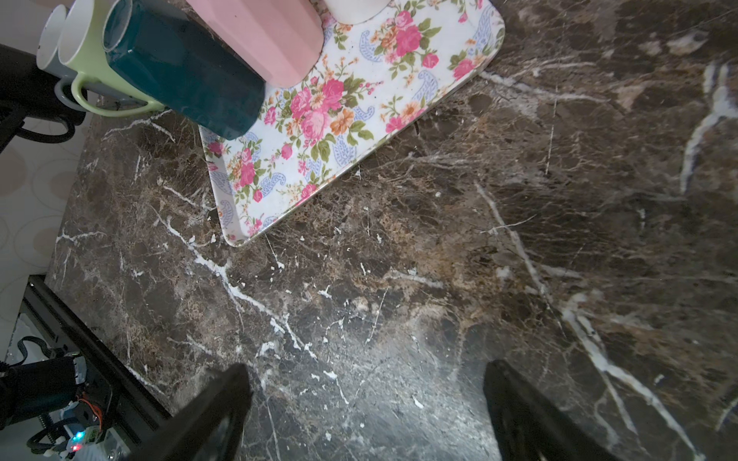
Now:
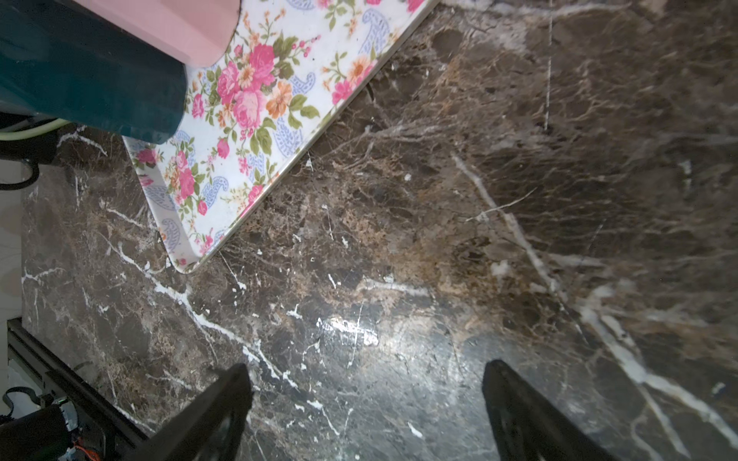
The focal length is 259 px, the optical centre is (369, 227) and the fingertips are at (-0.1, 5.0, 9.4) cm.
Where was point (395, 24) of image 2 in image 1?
[442, 84]
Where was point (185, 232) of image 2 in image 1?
[237, 214]
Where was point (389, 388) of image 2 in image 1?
[400, 363]
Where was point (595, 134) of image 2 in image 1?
[581, 182]
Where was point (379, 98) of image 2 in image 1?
[422, 133]
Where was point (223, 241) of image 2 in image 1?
[272, 225]
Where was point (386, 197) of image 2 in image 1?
[418, 207]
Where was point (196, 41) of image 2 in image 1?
[282, 67]
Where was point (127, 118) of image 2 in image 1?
[207, 112]
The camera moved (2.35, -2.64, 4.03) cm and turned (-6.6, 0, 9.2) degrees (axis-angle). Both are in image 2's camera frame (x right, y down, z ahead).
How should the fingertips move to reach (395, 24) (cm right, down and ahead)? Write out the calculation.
In image 1: (442, 84)
Lens distortion: small, but non-square pixels can throw off triangulation
Depth by eye ≈ 15.0 cm
Right of the camera ≈ 1.5 cm
Down from the camera ≈ -11.1 cm
From the fingertips = (right, down, depth) - fingertips = (1.5, -11.1, 15.0) - (-0.1, 5.0, 9.4) = (1.6, -16.1, 5.6) cm
Between the fingers? no
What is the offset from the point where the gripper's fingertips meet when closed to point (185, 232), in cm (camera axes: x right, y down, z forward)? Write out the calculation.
In image 1: (237, 214)
Lens distortion: small
Corrected for the turn = (237, 214) rotated by (6.6, 0, -9.2) degrees = (233, 206)
Shift in x = 233 - 185 = 48 px
Pixels from centre = 233 - 369 = -136 px
Depth = (focal length * move right - pixels from centre * move ahead) / shift = (259 * 2.35 - (-136) * 4.03) / 48 = (608.65 - (-548.08)) / 48 = 1156.73 / 48 = 24.1 cm
Right of the camera = (x - centre x) * depth / focal length = (185 - 369) * 24.1 / 259 = -17.1 cm
Down from the camera = (y - centre y) * depth / focal length = (232 - 227) * 24.1 / 259 = 0.5 cm
From the fingertips = (right, down, depth) - fingertips = (-17.1, 0.5, 24.1) - (-0.1, 5.0, 9.4) = (-17.0, -4.5, 14.7) cm
Between the fingers? no
